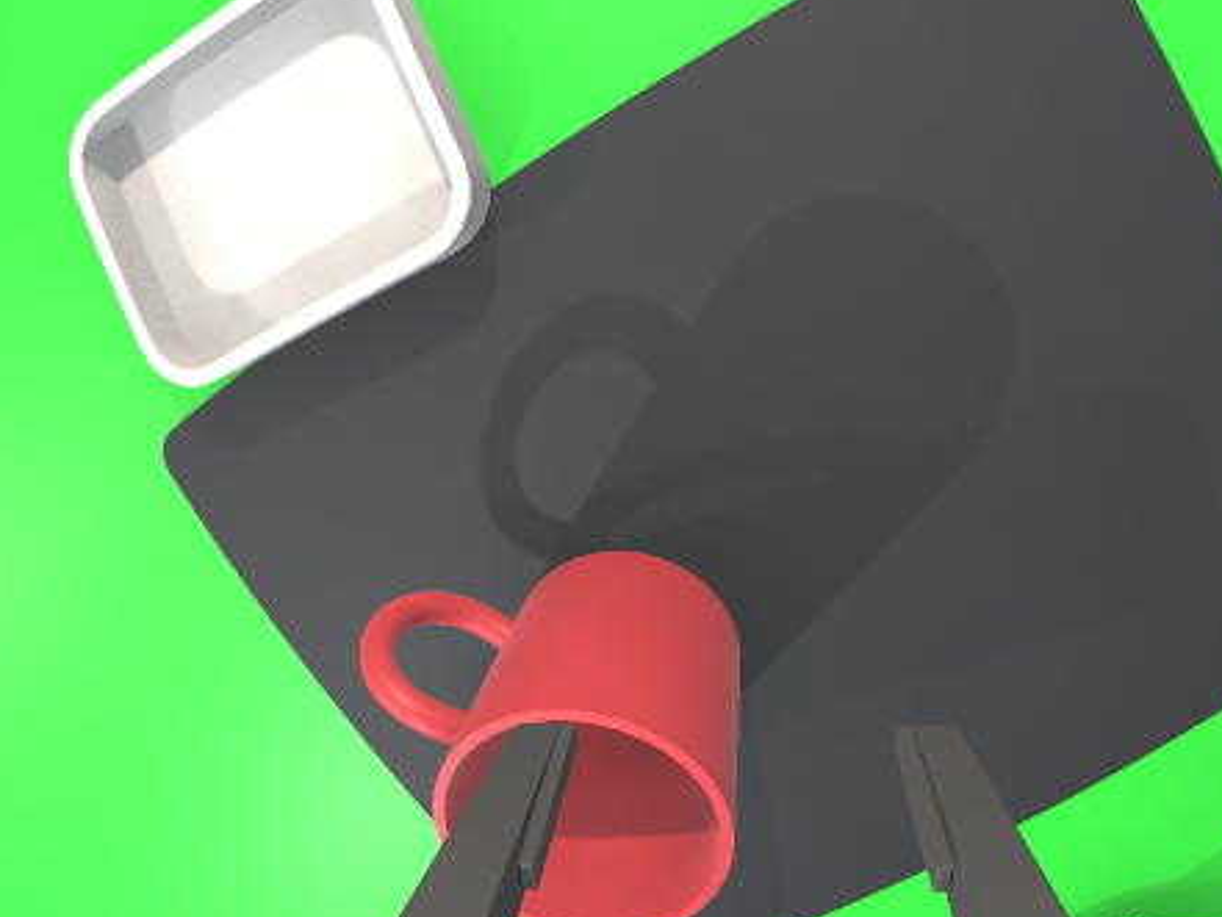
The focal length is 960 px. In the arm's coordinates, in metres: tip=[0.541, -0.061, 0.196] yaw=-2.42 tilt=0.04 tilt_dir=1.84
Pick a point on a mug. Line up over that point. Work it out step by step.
Mug: pixel (616, 671)
Spot straight below the gripper: (747, 427)
Offset right in the image ~ -0.031 m
Offset up in the image ~ -0.043 m
Image right, in the arm's axes = (cos(yaw), sin(yaw)) = (cos(-2.42), sin(-2.42)) = (-0.751, -0.661)
Image up, in the arm's axes = (-sin(yaw), cos(yaw)) = (0.661, -0.751)
Move = offset right * image right + offset up * image up = -0.031 * (-0.751, -0.661) + (-0.043) * (0.661, -0.751) = (-0.005, 0.053) m
New position = tip + move = (0.541, -0.061) + (-0.005, 0.053) = (0.536, -0.008) m
Distance to move = sqrt((-0.005)**2 + 0.053**2) = 0.053 m
Lined up before the move (within 0.02 m)? 0.053 >= 0.02, so no
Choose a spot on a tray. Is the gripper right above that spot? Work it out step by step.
Tray: pixel (278, 167)
Spot straight below the gripper: (747, 427)
Offset right in the image ~ -0.147 m
Offset up in the image ~ 0.083 m
Image right, in the arm's axes = (cos(yaw), sin(yaw)) = (cos(-2.42), sin(-2.42)) = (-0.751, -0.661)
Image up, in the arm's axes = (-sin(yaw), cos(yaw)) = (0.661, -0.751)
Move = offset right * image right + offset up * image up = -0.147 * (-0.751, -0.661) + 0.083 * (0.661, -0.751) = (0.165, 0.035) m
New position = tip + move = (0.541, -0.061) + (0.165, 0.035) = (0.706, -0.026) m
Distance to move = sqrt(0.165**2 + 0.035**2) = 0.169 m
Lined up (within 0.02 m)? 0.169 >= 0.02, so no
